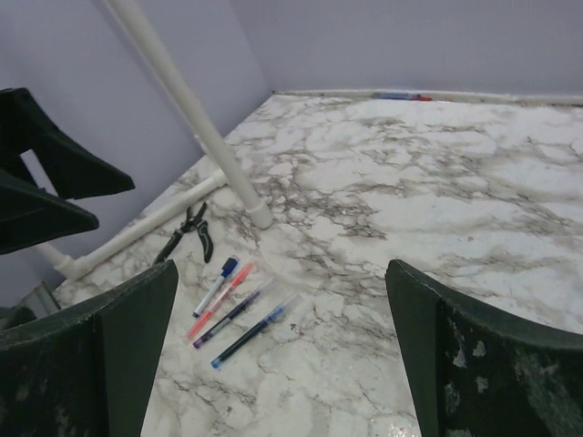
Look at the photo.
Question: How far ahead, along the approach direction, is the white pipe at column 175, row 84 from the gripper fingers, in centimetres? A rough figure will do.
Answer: 32 cm from the fingertips.

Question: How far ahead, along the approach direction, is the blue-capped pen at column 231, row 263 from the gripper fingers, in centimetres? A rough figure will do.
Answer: 23 cm from the fingertips.

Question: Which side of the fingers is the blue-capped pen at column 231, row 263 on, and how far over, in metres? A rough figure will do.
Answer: Approximately 0.09 m left.

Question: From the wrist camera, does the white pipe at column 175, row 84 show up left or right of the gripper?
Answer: I'm going with left.

